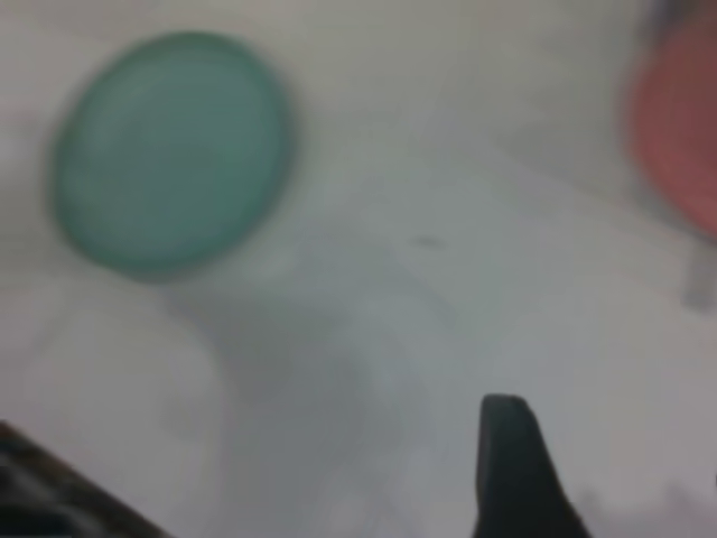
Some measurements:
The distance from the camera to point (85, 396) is 49.7 cm.
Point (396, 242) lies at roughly 46.4 cm from the camera.
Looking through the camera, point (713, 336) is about 38.4 cm away.
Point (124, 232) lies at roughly 53.6 cm from the camera.
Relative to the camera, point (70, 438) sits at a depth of 48.8 cm.
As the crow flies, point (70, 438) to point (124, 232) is 15.9 cm.
